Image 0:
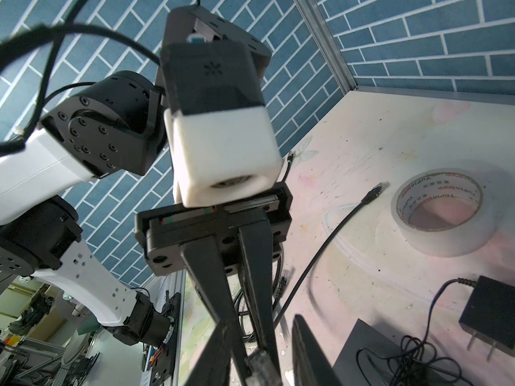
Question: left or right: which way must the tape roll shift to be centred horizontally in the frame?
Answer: left

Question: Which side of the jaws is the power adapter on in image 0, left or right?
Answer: right

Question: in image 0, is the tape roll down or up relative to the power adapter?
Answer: up

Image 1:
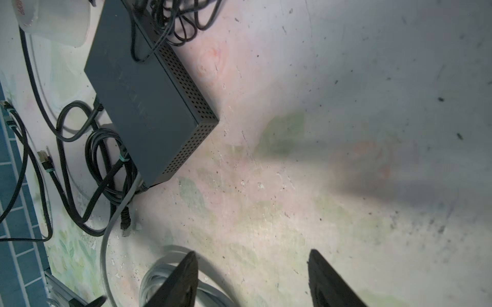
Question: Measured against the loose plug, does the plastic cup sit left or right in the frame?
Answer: left

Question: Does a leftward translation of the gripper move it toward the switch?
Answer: yes

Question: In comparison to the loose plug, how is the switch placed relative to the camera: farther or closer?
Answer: closer

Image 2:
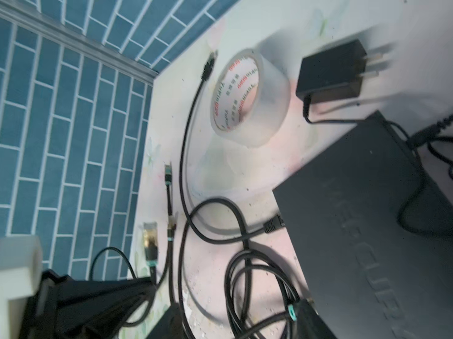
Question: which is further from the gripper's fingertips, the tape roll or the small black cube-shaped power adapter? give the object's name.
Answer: tape roll

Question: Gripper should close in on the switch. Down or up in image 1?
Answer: up

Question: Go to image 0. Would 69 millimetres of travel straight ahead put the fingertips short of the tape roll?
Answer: yes

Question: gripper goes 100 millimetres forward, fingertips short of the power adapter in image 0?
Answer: no

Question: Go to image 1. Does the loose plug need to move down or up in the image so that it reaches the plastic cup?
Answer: up

